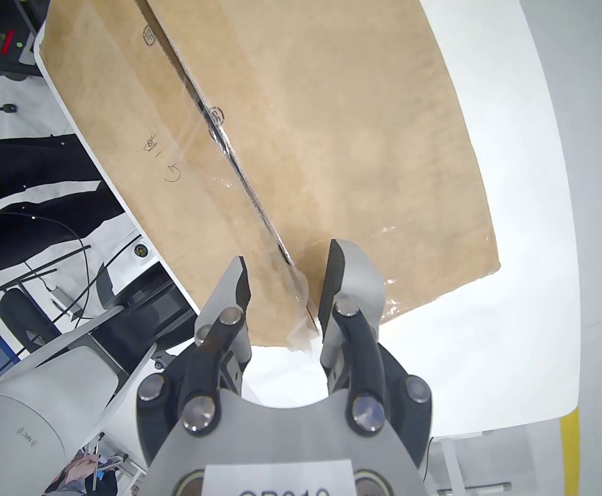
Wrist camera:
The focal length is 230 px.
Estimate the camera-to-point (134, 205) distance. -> 0.19 m
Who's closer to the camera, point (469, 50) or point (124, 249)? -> Point (469, 50)
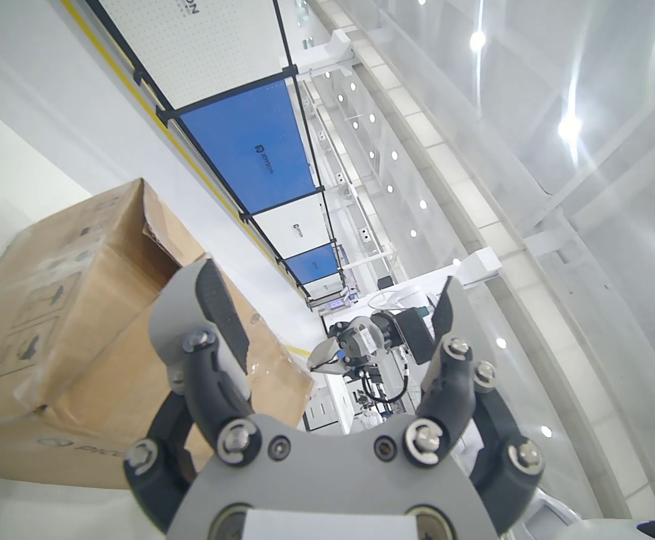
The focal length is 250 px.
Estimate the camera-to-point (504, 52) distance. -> 3.70 m
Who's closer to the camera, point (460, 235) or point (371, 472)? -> Point (371, 472)
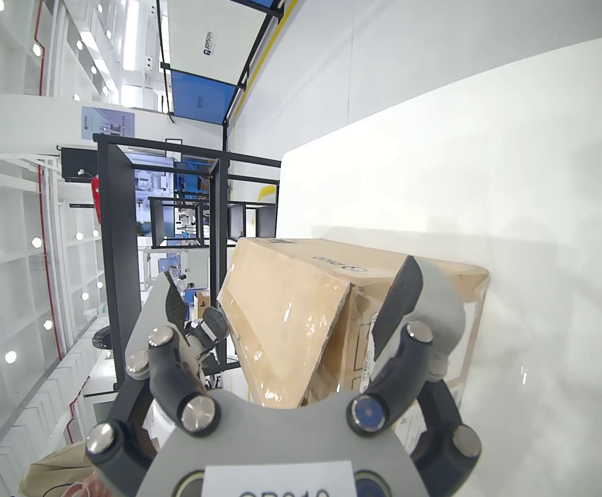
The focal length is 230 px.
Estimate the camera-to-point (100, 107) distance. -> 3.28 m
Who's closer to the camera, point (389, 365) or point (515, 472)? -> Point (389, 365)
